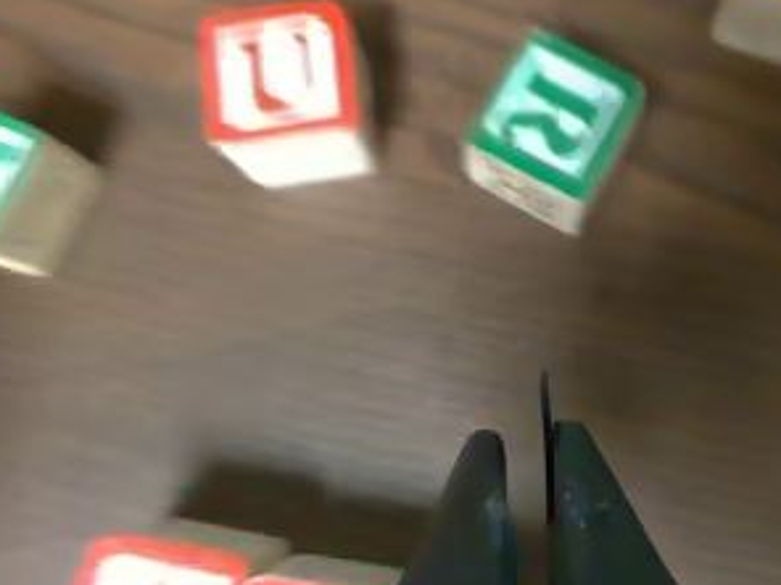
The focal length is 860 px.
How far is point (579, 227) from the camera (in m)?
0.200
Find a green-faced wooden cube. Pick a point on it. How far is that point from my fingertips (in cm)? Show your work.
Where the fingertips would meet: at (507, 508), depth ~ 9.5 cm
Green-faced wooden cube: at (555, 122), depth ~ 17.8 cm
Forward = object depth - fingertip depth = 17.8 - 9.5 = 8.3 cm
Right of the fingertips ~ 1.0 cm
Down from the fingertips ~ -5.0 cm
Total distance = sqrt(forward**2 + right**2 + down**2) = sqrt(8.3**2 + 1.0**2 + (-5.0)**2) = 9.7 cm
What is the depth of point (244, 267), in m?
0.202
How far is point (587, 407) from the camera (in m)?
0.191
